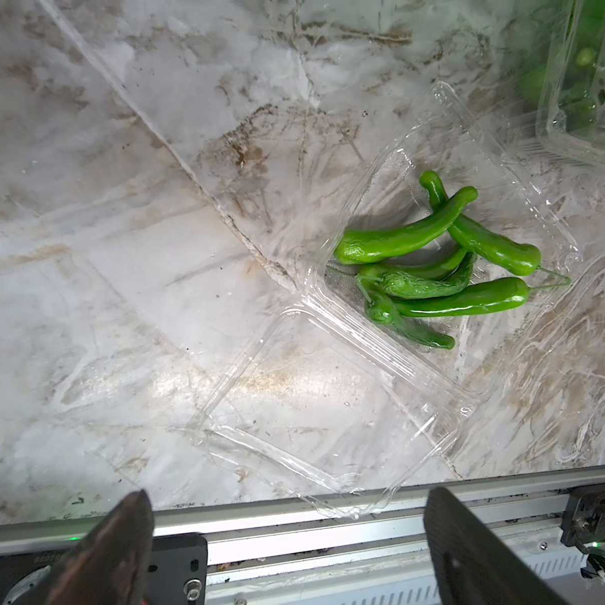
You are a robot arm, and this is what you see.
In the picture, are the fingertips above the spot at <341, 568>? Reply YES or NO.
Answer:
YES.
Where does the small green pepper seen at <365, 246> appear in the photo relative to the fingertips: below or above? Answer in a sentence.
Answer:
The small green pepper seen at <365, 246> appears above the fingertips in the photo.
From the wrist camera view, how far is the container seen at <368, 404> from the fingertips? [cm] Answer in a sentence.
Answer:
From the fingertips, the distance to the container seen at <368, 404> comes to 20.4 centimeters.
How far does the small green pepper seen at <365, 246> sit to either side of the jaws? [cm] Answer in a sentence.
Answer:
To be in line with the small green pepper seen at <365, 246>, the fingertips should slide 5.2 centimeters right.
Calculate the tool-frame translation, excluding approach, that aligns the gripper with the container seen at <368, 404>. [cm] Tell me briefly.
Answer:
Move the gripper 6.6 centimeters right and 10.7 centimeters down.
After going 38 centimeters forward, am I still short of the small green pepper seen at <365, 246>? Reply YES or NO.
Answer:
NO
